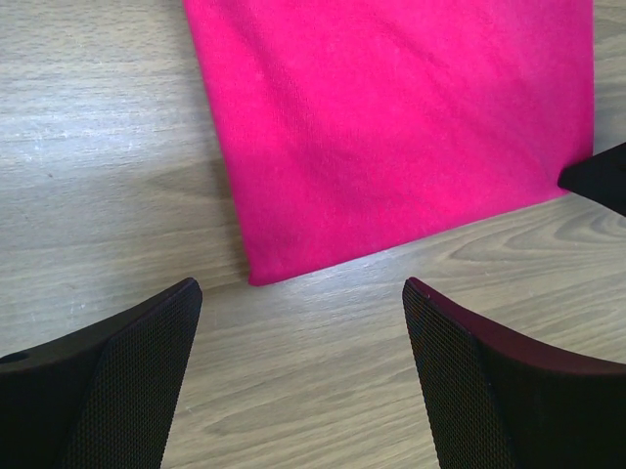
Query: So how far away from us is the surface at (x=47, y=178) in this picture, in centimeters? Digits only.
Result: 16.2
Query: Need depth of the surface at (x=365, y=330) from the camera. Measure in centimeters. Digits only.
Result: 23.2
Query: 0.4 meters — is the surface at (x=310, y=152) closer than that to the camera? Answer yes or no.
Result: Yes.
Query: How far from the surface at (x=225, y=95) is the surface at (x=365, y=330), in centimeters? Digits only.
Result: 15.2
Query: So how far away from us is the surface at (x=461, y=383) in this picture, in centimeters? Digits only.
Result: 9.2
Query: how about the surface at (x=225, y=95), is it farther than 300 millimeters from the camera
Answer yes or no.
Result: No.
